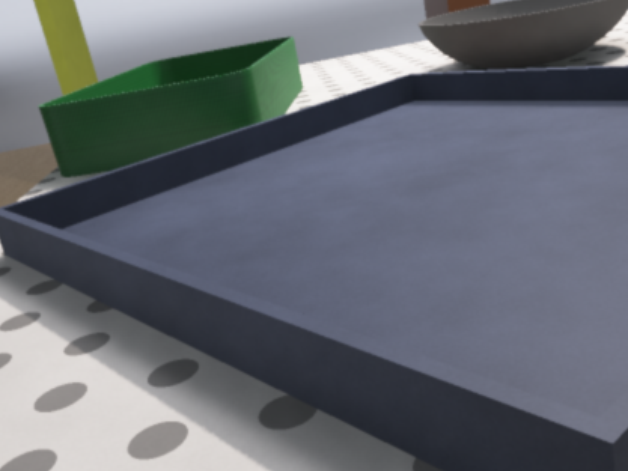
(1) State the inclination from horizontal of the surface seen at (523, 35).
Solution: ~56°
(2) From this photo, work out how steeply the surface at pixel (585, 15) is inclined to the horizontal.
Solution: ~65°
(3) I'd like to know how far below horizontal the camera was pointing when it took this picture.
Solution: ~19°
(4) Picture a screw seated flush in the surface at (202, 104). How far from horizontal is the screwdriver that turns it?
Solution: ~0°
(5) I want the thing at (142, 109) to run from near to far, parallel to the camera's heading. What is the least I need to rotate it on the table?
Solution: ~10°
